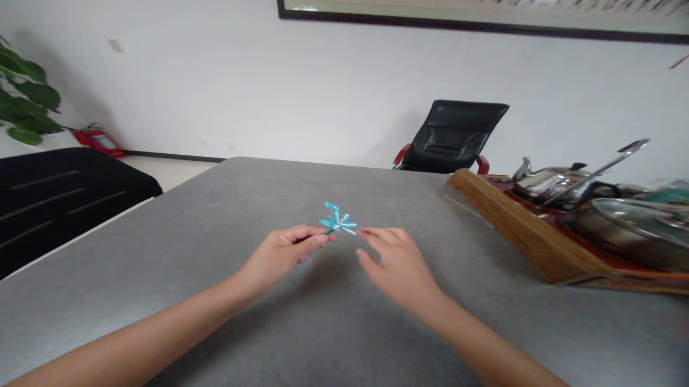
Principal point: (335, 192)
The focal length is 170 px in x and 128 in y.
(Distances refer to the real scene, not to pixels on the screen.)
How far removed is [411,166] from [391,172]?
118.1 cm

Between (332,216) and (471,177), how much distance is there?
0.583 meters

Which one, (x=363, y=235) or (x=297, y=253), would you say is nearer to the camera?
(x=297, y=253)

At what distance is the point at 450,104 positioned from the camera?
50.59 inches

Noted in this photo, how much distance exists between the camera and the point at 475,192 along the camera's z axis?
521 millimetres

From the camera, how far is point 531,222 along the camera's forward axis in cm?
37.2

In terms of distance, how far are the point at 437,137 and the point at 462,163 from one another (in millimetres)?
378

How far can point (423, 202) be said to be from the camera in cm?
53.0

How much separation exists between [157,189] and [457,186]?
4.285 ft

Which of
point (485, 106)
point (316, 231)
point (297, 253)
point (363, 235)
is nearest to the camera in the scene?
point (297, 253)

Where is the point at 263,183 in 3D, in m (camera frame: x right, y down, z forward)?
(-0.248, -0.042, 0.573)

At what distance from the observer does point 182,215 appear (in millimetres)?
421

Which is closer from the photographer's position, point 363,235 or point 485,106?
point 363,235

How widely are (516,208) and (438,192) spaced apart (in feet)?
0.671

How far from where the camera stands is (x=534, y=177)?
477 mm

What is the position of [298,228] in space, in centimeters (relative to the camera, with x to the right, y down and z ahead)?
(-5.1, 6.4, 22.8)

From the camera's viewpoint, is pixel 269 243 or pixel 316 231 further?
pixel 316 231

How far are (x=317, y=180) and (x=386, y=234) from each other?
40.8cm

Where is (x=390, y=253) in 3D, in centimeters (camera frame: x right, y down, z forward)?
(7.1, 10.3, 21.3)

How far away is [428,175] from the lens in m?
0.702

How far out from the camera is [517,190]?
51.6cm

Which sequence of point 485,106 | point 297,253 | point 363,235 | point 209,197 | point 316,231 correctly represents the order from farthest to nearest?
1. point 485,106
2. point 209,197
3. point 363,235
4. point 316,231
5. point 297,253

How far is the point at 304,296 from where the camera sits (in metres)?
0.264
